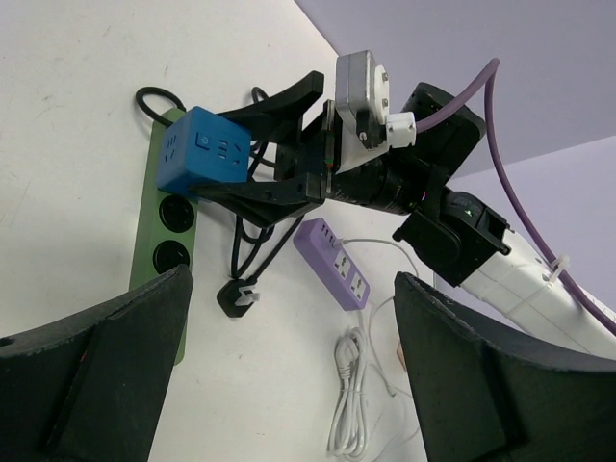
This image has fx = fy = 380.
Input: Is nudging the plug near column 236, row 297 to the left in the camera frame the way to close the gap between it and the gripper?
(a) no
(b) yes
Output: a
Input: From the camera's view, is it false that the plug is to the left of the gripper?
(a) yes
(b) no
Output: b
